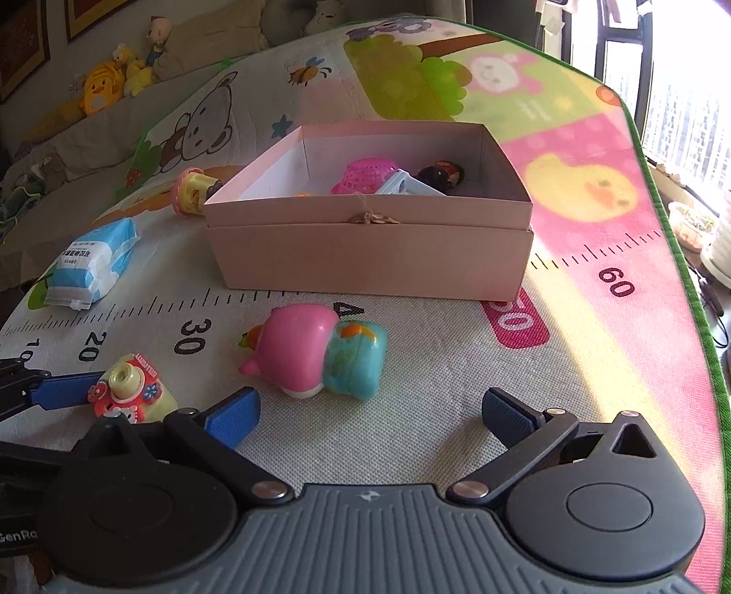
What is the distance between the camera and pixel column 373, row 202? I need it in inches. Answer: About 6.9in.
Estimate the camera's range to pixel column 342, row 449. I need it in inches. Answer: Roughly 5.7in.
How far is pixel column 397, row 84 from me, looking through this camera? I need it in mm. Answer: About 415mm from the camera.
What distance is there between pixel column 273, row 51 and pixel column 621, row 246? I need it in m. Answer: Looks like 0.729m.
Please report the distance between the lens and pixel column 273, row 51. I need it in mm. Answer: It's about 553mm away.
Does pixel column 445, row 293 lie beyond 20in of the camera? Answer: no
